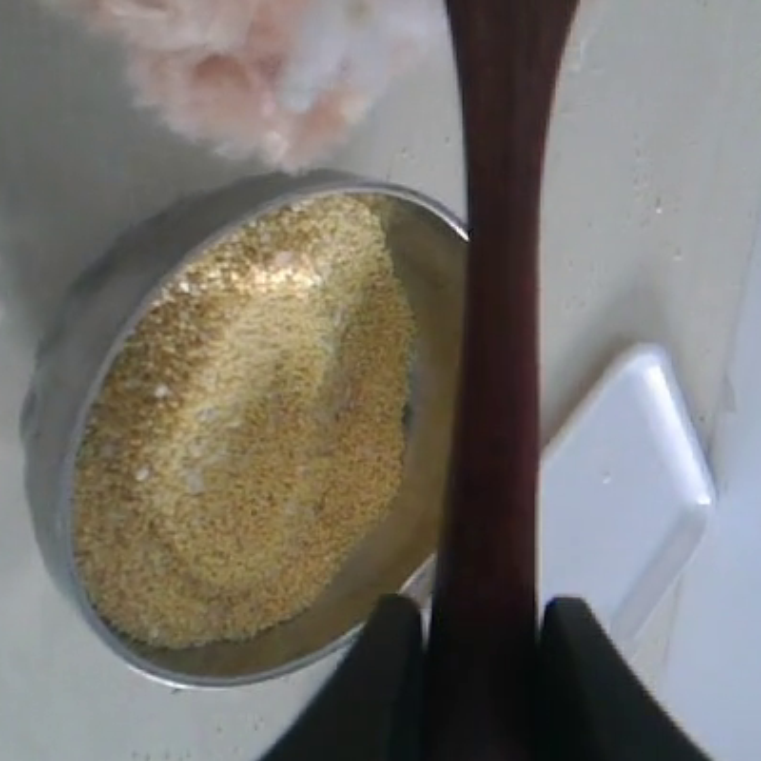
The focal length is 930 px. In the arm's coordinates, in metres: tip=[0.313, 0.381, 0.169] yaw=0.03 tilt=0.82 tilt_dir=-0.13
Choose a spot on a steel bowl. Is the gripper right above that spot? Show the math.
Steel bowl: at (115, 293)
Going straight down, the gripper lands at: (68, 390)
Gap right in the image ≈ 0.016 m
Gap up in the image ≈ 0.014 m
Image right, in the arm's axes = (cos(yaw), sin(yaw)) = (cos(0.03), sin(0.03)) = (1.000, 0.030)
Image up, in the arm's axes = (-sin(yaw), cos(yaw)) = (-0.030, 1.000)
Move = gap right × image right + gap up × image up = 0.016 × (1.000, 0.030) + 0.014 × (-0.030, 1.000) = (0.016, 0.014) m
Target = tip + move = (0.313, 0.381) + (0.016, 0.014) = (0.329, 0.395) m
Distance to move = √(0.016² + 0.014²) = 0.021 m
Lined up (within 0.02 m)? 0.021 ≥ 0.02, so no
